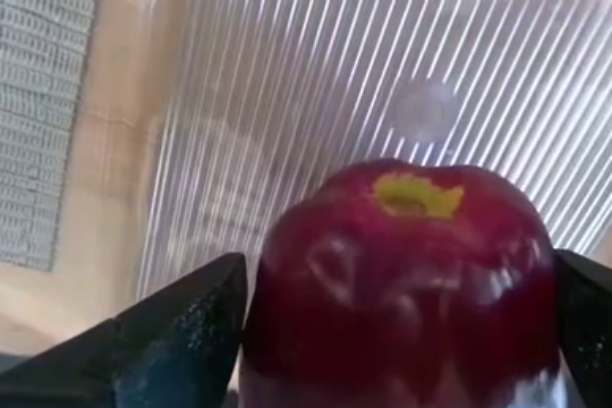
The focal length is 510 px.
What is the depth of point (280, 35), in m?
0.116
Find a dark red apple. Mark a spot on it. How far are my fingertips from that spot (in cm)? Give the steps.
Where the fingertips would meet: at (398, 269), depth: about 10.9 cm
Dark red apple: at (397, 302), depth: about 8.3 cm
Ahead = object depth - fingertip depth = 8.3 - 10.9 = -2.6 cm
Right of the fingertips: about -0.3 cm
Down from the fingertips: about 0.1 cm
Total distance = sqrt(ahead^2 + right^2 + down^2) = sqrt((-2.6)^2 + (-0.3)^2 + 0.1^2) = 2.6 cm
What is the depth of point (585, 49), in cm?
12.4
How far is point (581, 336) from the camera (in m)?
0.093
